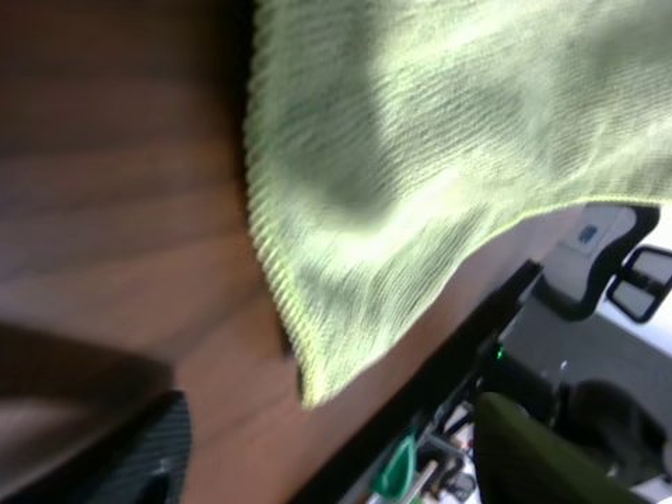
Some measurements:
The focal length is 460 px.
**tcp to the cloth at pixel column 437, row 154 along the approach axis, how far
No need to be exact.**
About 2 inches, forward only.

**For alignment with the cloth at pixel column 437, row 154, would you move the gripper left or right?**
Confirmed: right.

